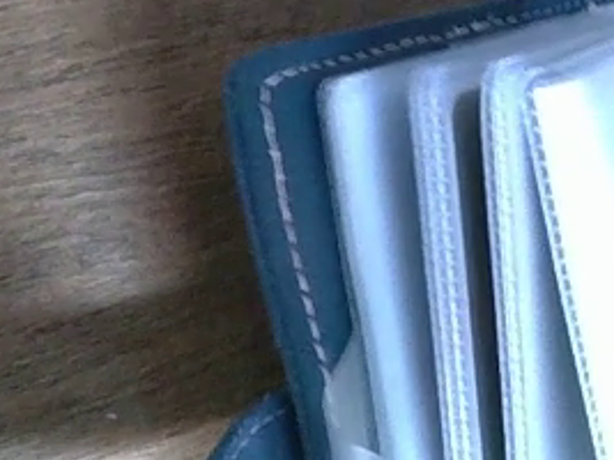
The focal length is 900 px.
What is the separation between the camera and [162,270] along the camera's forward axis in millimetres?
124

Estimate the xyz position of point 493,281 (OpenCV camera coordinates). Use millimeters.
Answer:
(21, 6, 104)

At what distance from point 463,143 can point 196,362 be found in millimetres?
52

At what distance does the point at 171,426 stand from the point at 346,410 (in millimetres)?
31

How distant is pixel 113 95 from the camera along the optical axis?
116 millimetres

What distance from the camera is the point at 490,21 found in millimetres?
123

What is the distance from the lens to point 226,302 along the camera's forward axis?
0.13 m

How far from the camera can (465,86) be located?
10.1 cm

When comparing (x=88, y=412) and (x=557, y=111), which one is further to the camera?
(x=88, y=412)

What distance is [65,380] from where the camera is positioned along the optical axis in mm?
119

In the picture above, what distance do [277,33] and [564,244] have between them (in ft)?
0.17

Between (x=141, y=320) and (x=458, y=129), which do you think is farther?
(x=141, y=320)

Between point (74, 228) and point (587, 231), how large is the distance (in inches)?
2.47

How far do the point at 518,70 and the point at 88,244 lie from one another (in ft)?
0.19

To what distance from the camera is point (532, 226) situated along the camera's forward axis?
0.329 ft

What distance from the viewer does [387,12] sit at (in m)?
0.14

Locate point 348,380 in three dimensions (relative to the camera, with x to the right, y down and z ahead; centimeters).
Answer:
(0.5, 1.8, 11.1)

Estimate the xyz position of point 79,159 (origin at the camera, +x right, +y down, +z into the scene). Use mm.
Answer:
(-30, -9, 115)

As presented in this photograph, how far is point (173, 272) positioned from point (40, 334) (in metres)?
0.02

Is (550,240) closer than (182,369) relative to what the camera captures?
Yes

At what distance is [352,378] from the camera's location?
0.11 meters
